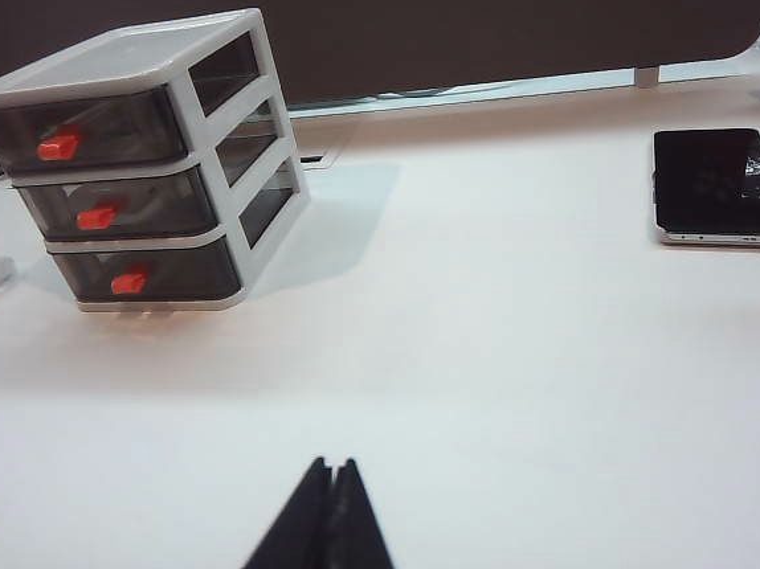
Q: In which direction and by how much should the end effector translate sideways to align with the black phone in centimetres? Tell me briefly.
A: Roughly 22.4 cm to the right.
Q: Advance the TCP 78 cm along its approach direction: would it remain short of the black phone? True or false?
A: false
